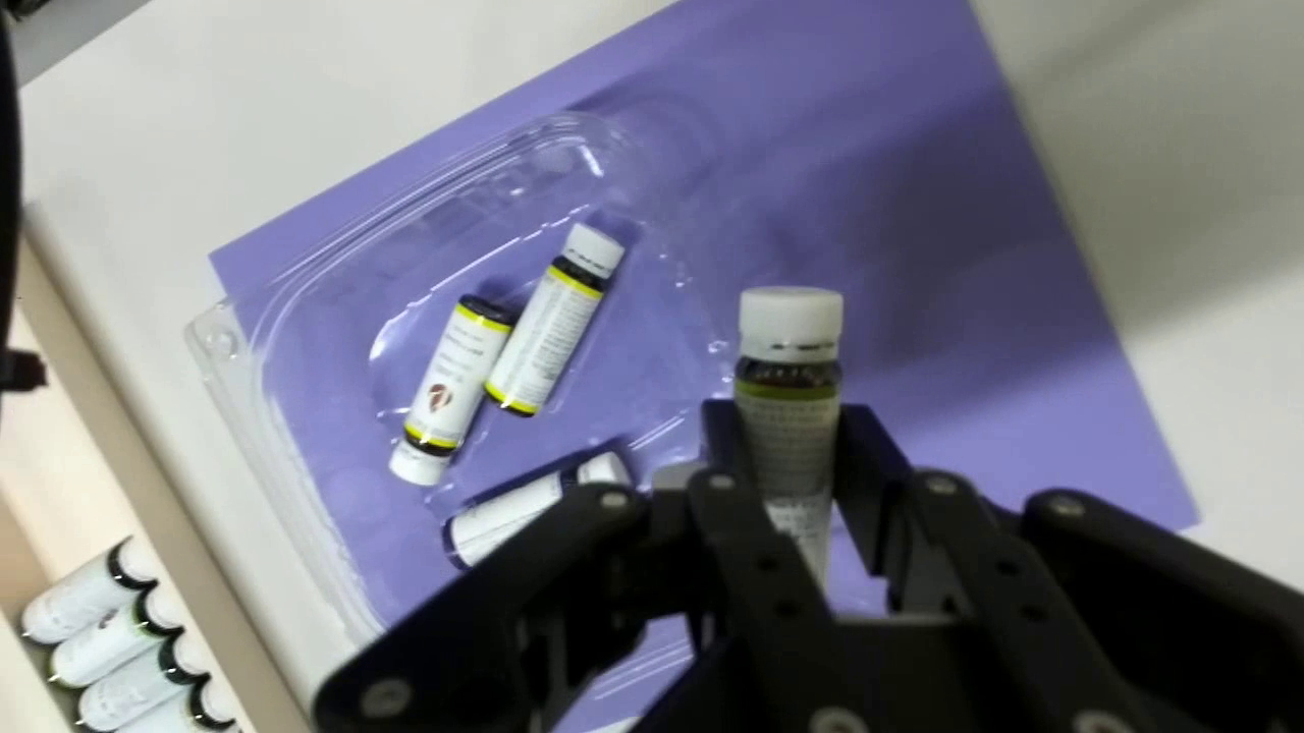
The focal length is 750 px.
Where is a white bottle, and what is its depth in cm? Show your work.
Position in the image: (119, 573)
Edges: (73, 572), (100, 616)
Size in pixels = √((100 - 73)² + (616 - 572)²) = 52 px
Actual size ≈ 2.3 cm
Distance = focal length · actual size / size in pixels = 750 · 2.3 / 52 = 33.2 cm
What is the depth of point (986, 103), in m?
0.28
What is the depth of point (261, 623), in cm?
34.5
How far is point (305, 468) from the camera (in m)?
0.33
